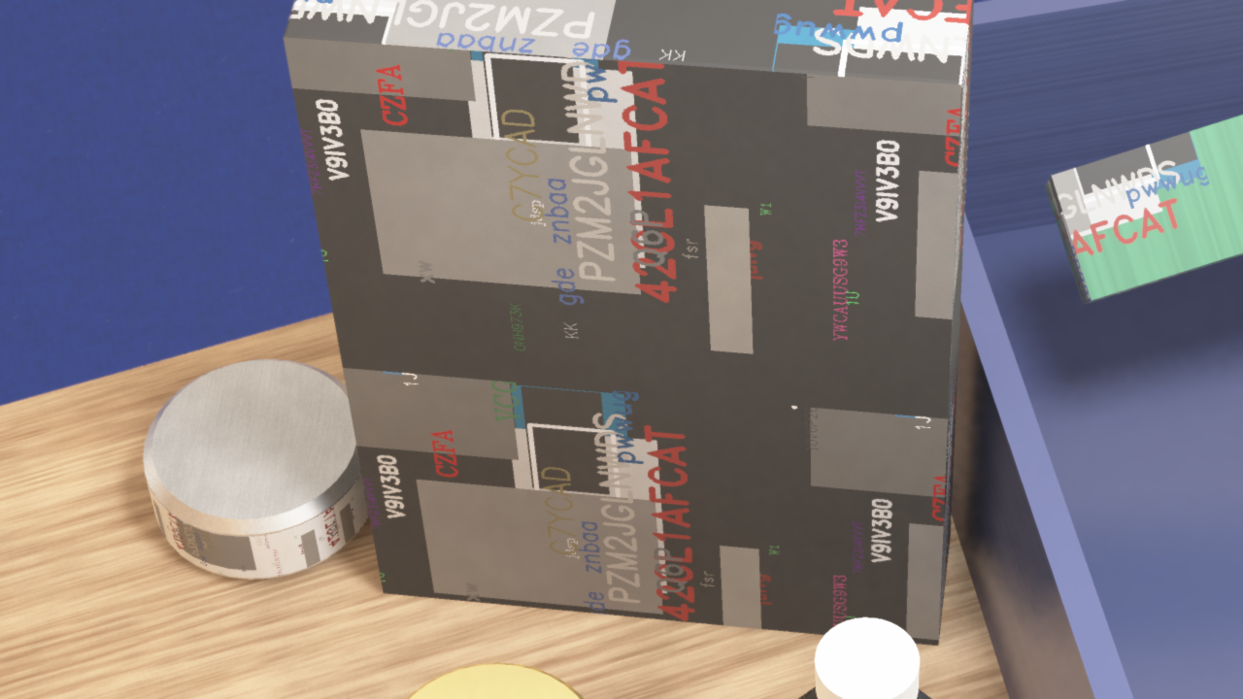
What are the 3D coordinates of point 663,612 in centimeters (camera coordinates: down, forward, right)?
(9.6, 115.6, 1.5)

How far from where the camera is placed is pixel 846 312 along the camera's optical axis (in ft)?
3.338

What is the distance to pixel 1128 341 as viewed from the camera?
123.4 centimetres

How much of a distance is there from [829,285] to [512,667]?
6.19 inches

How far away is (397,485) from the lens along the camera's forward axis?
1.123 metres

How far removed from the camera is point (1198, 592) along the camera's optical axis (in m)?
1.153

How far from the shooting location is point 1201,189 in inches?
43.45

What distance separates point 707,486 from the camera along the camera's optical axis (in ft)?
3.598

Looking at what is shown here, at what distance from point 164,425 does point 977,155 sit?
331mm

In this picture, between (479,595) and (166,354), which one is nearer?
(479,595)

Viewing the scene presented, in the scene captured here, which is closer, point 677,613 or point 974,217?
point 677,613

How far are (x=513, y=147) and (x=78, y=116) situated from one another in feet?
5.844

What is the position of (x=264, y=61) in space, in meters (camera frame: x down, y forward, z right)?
(-0.249, 2.739, -0.308)

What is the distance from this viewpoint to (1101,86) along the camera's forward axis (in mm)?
1223

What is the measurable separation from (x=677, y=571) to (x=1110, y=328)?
0.714ft

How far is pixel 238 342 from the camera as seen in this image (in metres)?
1.261

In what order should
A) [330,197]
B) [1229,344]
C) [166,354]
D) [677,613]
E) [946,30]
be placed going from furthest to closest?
1. [166,354]
2. [1229,344]
3. [677,613]
4. [330,197]
5. [946,30]
